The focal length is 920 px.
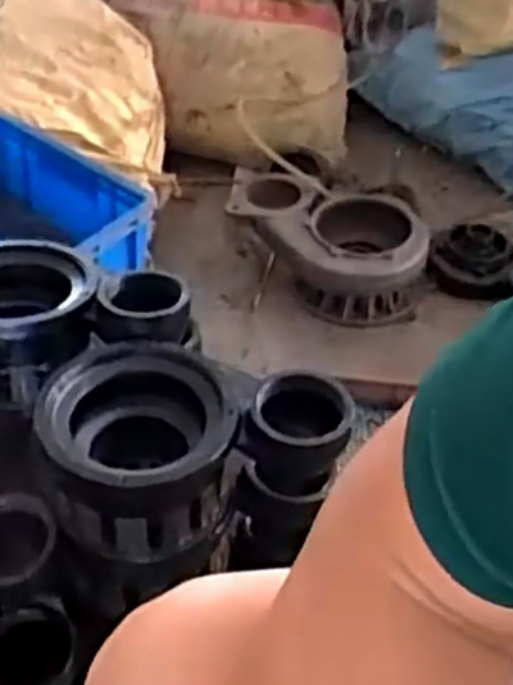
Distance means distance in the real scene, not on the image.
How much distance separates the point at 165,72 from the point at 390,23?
15.93 inches

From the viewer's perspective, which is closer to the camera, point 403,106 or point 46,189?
point 46,189

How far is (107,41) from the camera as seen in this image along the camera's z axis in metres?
1.35

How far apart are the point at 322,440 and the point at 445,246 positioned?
2.317 ft

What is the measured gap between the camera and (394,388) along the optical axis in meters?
1.06

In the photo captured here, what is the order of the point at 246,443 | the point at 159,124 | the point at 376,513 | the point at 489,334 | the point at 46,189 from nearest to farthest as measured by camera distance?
the point at 489,334 → the point at 376,513 → the point at 246,443 → the point at 46,189 → the point at 159,124

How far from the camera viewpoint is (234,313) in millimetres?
1258

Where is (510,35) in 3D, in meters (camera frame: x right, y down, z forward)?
(0.379, -0.457, 1.349)

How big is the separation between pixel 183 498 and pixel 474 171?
1036 mm

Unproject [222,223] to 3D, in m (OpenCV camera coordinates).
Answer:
(-0.053, -0.184, 1.406)

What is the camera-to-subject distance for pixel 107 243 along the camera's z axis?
3.628ft

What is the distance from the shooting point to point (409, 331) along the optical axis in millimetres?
1246

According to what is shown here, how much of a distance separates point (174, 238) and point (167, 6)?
373mm

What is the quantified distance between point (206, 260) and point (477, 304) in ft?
1.29

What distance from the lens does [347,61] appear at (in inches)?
58.45

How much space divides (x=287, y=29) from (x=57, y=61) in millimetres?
367

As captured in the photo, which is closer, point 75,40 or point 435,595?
point 435,595

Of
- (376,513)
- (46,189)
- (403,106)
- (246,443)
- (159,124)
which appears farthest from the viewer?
(403,106)

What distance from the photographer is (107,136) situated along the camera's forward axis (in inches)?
52.21

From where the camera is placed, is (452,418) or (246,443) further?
(246,443)

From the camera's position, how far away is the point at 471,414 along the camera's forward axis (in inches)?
12.71

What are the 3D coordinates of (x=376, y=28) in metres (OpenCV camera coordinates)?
(0.201, -0.526, 1.511)

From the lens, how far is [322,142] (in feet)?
4.79
